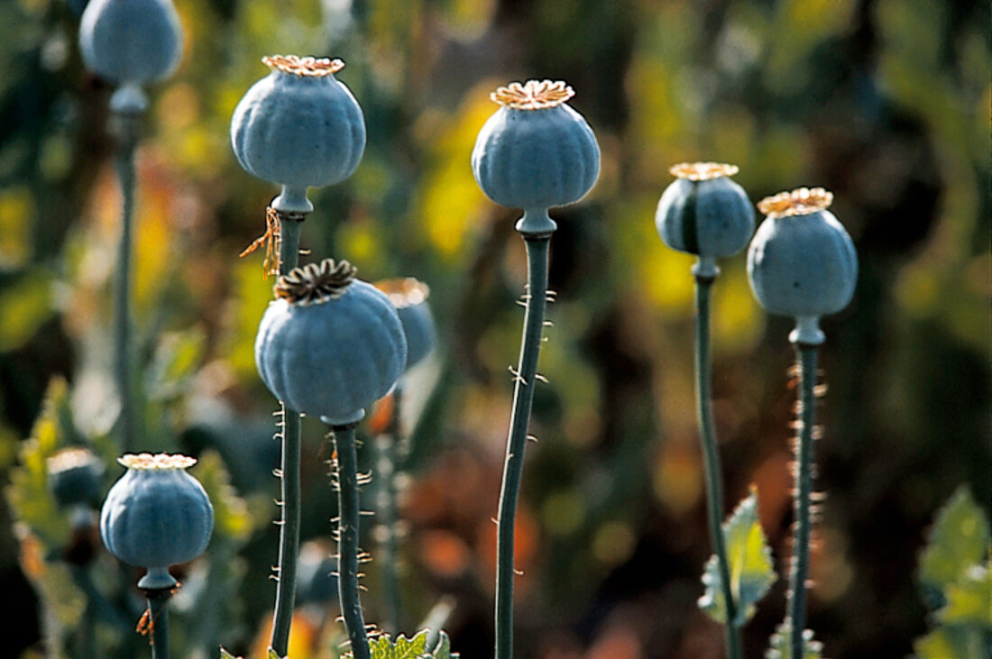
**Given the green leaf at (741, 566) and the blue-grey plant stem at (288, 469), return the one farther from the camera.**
the green leaf

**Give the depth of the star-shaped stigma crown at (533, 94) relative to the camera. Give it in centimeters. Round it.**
58 centimeters

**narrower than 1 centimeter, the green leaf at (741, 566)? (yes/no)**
no

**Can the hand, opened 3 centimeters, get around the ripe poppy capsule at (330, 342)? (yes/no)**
no

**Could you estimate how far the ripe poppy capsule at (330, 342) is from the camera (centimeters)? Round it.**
53 centimeters

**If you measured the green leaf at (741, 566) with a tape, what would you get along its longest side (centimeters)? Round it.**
5 centimeters

